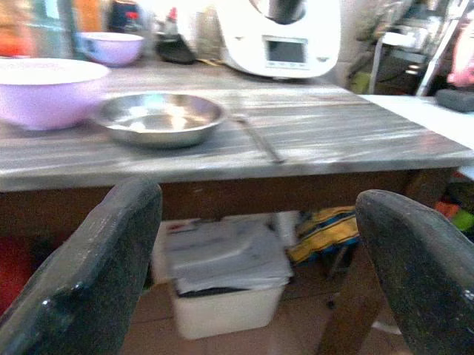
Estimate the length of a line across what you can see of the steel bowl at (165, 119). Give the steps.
True size: about 14.4 cm
Edge pixels: (91, 119), (224, 119)
Size in pixels = 224 - 91 = 133 px
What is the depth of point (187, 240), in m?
0.86
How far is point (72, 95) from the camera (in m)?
0.30
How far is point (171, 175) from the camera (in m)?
0.30
